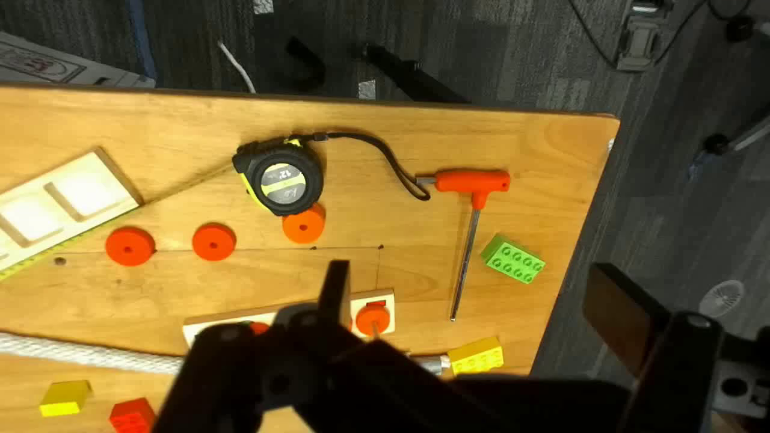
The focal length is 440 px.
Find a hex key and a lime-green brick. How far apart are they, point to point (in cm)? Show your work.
Hex key: pixel (472, 181), depth ≈ 42.3 cm
Lime-green brick: pixel (514, 260), depth ≈ 48.0 cm
Gap in the image plane ≈ 9.9 cm
Depth gap = 48.0 - 42.3 = 5.7 cm
Distance = sqrt(gap in the image plane^2 + depth gap^2) = sqrt(9.9^2 + 5.7^2) = 11.4 cm
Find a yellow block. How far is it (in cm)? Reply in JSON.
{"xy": [65, 397], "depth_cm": 44.2}
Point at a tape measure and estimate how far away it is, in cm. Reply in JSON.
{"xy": [283, 181], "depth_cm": 36.2}
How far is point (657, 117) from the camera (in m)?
1.53
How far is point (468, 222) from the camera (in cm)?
46.4
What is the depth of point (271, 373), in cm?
11.1
